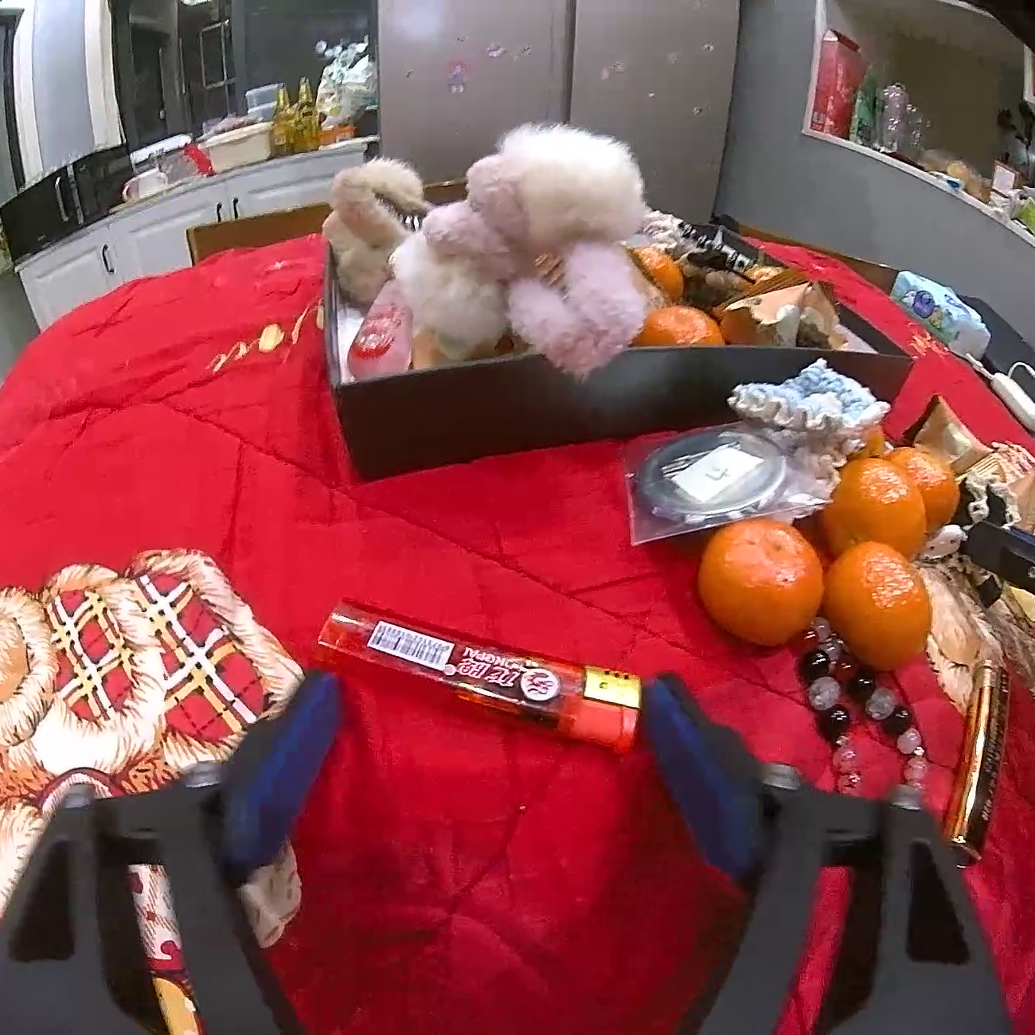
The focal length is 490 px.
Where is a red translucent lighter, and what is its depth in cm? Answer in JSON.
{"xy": [583, 702], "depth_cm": 10.6}
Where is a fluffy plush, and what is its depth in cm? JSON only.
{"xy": [371, 196], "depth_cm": 18.6}
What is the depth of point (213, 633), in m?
0.121
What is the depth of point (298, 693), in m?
0.097
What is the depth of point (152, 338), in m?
0.245
